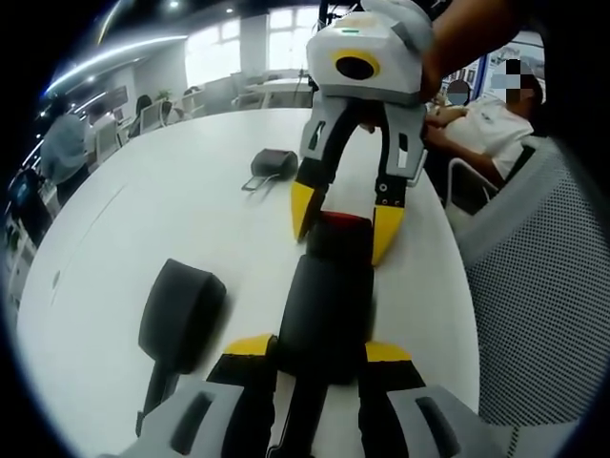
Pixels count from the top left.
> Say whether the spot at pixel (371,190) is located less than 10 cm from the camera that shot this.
no
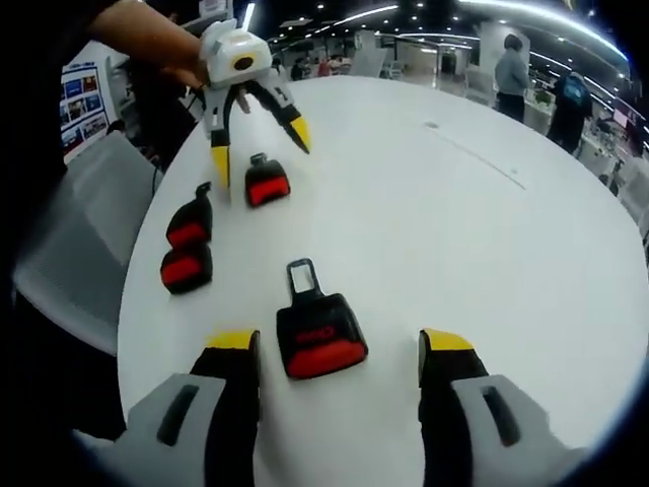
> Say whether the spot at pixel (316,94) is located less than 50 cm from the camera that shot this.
no
